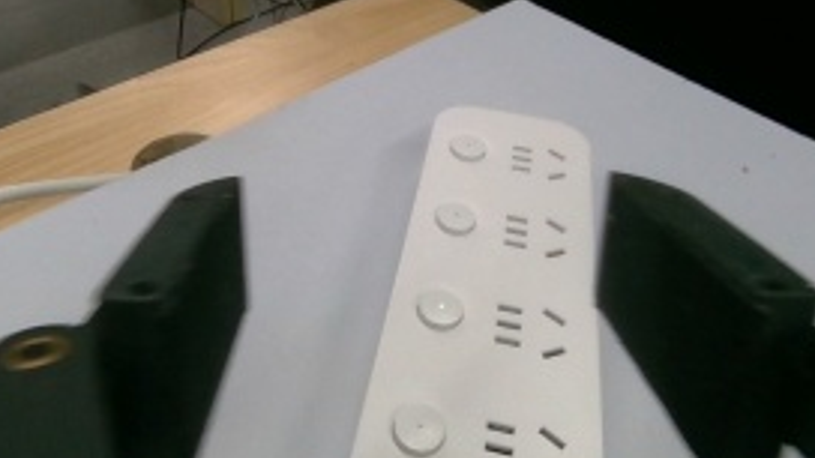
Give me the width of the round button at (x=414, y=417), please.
I'd say 0.5 in.
